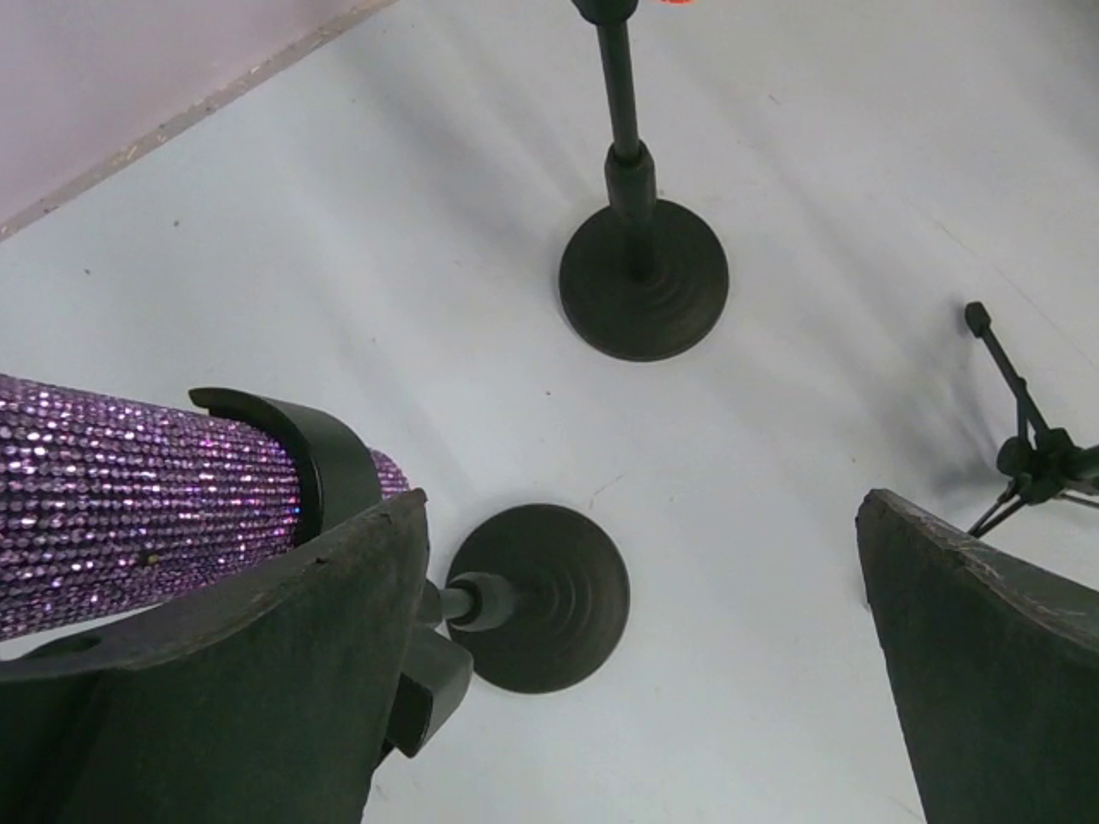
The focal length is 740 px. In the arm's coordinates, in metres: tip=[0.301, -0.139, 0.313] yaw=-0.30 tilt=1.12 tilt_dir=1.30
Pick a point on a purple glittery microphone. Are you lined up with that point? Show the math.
Purple glittery microphone: at (100, 502)
Spot straight below the gripper: (681, 568)
Gap right in the image: about -0.077 m
Gap up in the image: about -0.004 m
Image right, in the arm's axes = (cos(yaw), sin(yaw)) = (cos(-0.30), sin(-0.30)) = (0.955, -0.296)
Image up, in the arm's axes = (-sin(yaw), cos(yaw)) = (0.296, 0.955)
Move = gap right * image right + gap up * image up = -0.077 * (0.955, -0.296) + (-0.004) * (0.296, 0.955) = (-0.075, 0.019) m
Goal = tip + move = (0.301, -0.139) + (-0.075, 0.019) = (0.226, -0.120) m
Distance to move = sqrt((-0.075)^2 + 0.019^2) = 0.077 m
Lined up (within 0.02 m)? 0.077 >= 0.02, so no
